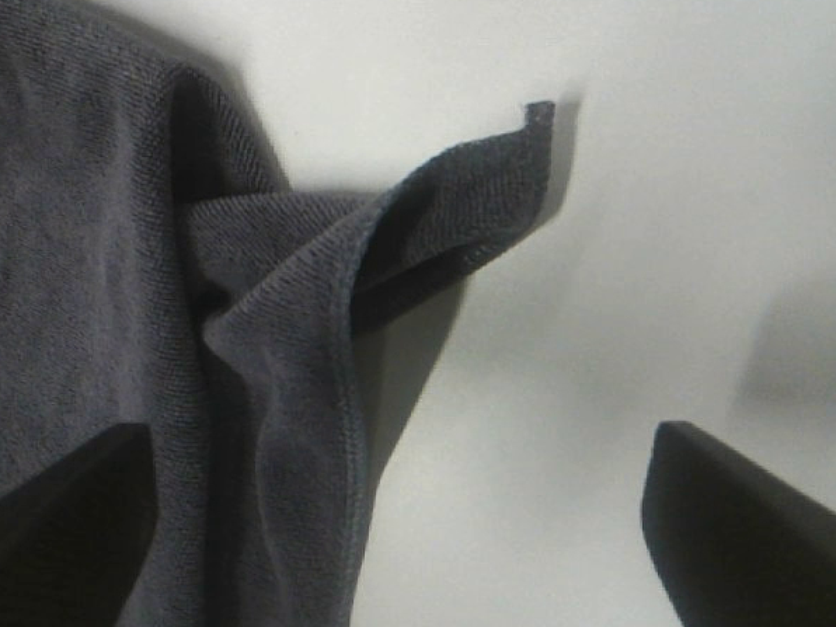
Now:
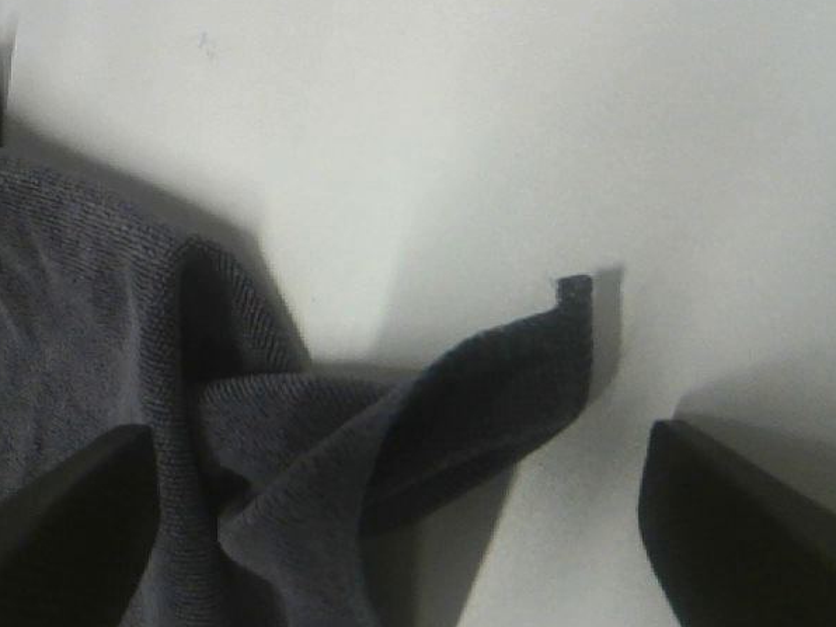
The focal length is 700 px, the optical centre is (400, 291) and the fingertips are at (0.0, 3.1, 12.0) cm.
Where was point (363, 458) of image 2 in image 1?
[357, 245]
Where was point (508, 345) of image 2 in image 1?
[482, 157]
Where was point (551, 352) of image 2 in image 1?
[517, 166]
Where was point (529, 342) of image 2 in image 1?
[499, 156]
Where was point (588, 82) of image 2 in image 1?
out of view
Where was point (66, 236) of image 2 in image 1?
[51, 57]
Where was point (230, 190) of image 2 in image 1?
[215, 24]
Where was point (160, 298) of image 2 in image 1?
[154, 116]
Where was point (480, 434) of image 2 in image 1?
[454, 230]
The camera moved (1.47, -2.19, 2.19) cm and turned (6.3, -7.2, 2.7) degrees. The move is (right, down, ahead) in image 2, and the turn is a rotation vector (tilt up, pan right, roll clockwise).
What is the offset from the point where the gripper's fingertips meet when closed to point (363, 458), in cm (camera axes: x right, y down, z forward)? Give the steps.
Same point in image 1: (357, 245)
Lens distortion: small
Without the rotation = (357, 245) rotated by (-6.3, 7.2, -2.7) degrees = (445, 322)
Parallax in y = 322 - 458 = -136 px
Pixels from centre = 322 - 291 = 31 px
Depth = (focal length * move down - pixels from centre * move ahead) / parallax = (700 * (-2.19) - 31 * 2.19) / (-136) = (-1533 - 67.89) / (-136) = -1600.89 / (-136) = 11.8 cm
Right of the camera = (x - centre x) * depth / focal length = (363 - 400) * 11.8 / 700 = -0.6 cm
Down from the camera = (y - centre y) * depth / focal length = (458 - 291) * 11.8 / 700 = 2.8 cm
Offset = (right, down, depth) - fingertips = (-0.6, 2.8, 11.8) - (0.0, 3.1, 12.0) = (-0.6, -0.3, -0.2) cm
Is that point where the fingertips would close? yes
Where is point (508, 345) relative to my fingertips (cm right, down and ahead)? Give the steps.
Same point in image 1: (482, 157)
Lens distortion: small
Without the rotation = (482, 157) rotated by (-6.3, 7.2, -2.7) degrees = (566, 228)
Parallax in y = 228 - 345 = -117 px
Pixels from centre = 228 - 291 = -63 px
Depth = (focal length * move down - pixels from centre * move ahead) / parallax = (700 * (-2.19) - (-63) * 2.19) / (-117) = (-1533 - (-137.97)) / (-117) = -1395.03 / (-117) = 11.9 cm
Right of the camera = (x - centre x) * depth / focal length = (508 - 400) * 11.9 / 700 = 1.8 cm
Down from the camera = (y - centre y) * depth / focal length = (345 - 291) * 11.9 / 700 = 0.9 cm
Offset = (right, down, depth) - fingertips = (1.8, 0.9, 11.9) - (0.0, 3.1, 12.0) = (1.8, -2.2, -0.1) cm
Is that point where the fingertips would close? no
